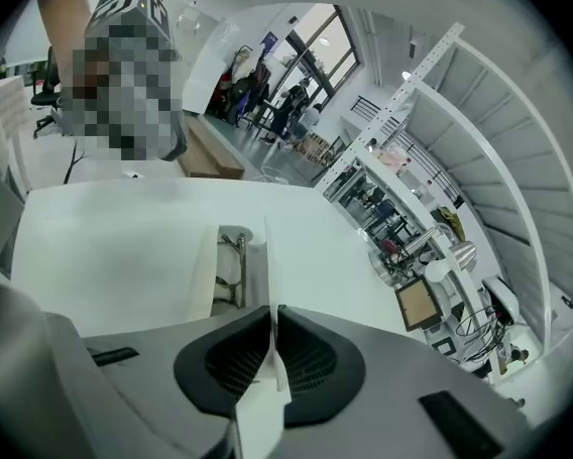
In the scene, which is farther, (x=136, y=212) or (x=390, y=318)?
(x=390, y=318)

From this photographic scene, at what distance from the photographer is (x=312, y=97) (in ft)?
13.303

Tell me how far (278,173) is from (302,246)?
6.191 ft

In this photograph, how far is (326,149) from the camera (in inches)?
174.93

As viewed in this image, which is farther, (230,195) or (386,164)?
(386,164)

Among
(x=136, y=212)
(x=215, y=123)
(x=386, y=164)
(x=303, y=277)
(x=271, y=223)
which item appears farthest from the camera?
(x=215, y=123)

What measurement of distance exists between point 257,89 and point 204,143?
6.627 feet

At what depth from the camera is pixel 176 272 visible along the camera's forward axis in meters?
0.127

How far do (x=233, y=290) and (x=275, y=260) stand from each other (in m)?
0.094

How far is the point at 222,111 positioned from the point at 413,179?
17.292 ft

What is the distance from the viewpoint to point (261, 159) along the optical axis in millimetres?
2027

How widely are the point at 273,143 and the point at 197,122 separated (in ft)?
5.700

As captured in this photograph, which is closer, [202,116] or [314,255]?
[314,255]

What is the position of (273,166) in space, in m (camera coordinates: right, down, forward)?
(-0.173, -0.892, 2.069)

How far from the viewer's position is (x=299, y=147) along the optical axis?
4.600 meters

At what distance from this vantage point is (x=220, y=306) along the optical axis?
12.9 centimetres

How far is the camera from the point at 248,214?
0.852 ft

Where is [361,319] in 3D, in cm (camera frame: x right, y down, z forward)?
(14.6, 17.1, 25.3)

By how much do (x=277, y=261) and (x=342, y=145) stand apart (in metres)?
5.845

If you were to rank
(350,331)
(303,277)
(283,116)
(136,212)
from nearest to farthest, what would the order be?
1. (350,331)
2. (136,212)
3. (303,277)
4. (283,116)

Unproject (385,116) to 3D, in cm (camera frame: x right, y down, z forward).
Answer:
(40.7, -45.3, 47.5)

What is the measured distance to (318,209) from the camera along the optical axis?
0.499 metres

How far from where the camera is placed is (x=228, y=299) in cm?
13.6
